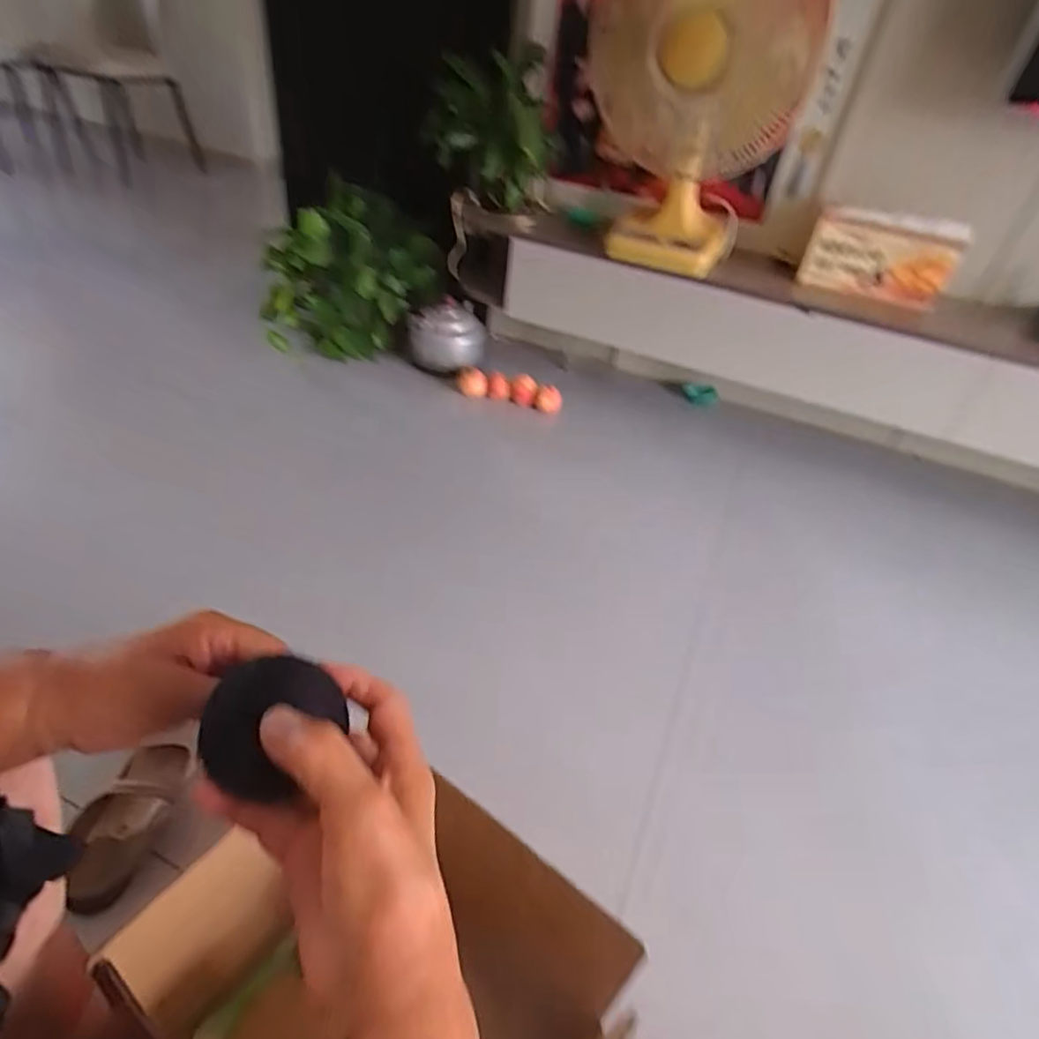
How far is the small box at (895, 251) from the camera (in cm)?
128.6
